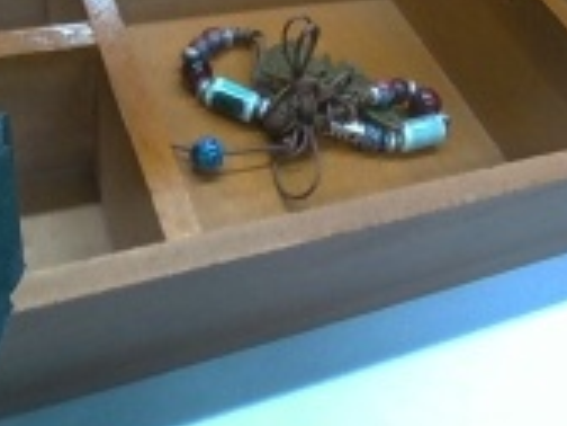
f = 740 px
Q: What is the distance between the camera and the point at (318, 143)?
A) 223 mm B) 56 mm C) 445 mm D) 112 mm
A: A) 223 mm
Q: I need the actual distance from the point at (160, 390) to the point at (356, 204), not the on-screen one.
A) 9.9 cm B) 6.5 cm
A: B) 6.5 cm
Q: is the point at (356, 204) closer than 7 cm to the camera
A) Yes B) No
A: B) No
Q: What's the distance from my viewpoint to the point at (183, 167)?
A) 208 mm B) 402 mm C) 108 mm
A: A) 208 mm
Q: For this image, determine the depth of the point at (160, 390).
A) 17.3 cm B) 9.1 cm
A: A) 17.3 cm
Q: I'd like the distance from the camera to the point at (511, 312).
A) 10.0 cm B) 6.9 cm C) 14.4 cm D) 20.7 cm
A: D) 20.7 cm
